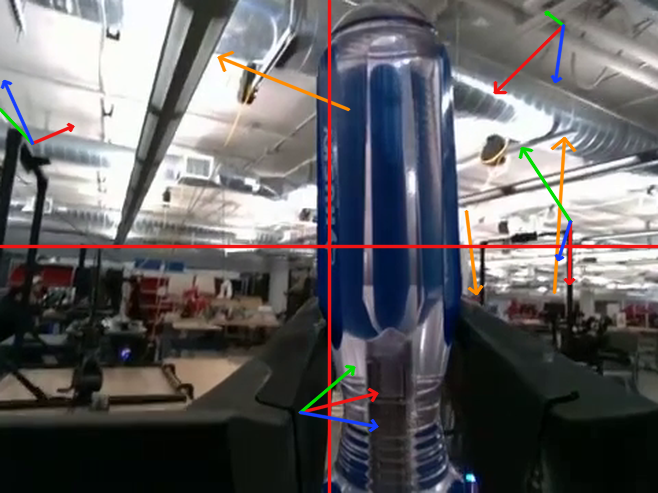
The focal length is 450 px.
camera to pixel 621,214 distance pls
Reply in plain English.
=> The camera is 5.08 m from pixel 621,214.
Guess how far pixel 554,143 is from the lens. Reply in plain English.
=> Depth: 3.54 m.
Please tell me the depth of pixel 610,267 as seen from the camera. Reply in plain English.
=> Pixel 610,267 sits about 5.03 m away.
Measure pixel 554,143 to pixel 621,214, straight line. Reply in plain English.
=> About 2.26 m, straight-line.
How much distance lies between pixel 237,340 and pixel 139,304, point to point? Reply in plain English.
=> Approximately 1.10 m.
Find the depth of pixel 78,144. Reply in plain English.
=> Its depth is about 4.57 m.
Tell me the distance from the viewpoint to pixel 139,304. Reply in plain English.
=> Looks like 4.64 m.
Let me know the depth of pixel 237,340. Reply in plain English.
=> Estimated at 4.59 m.
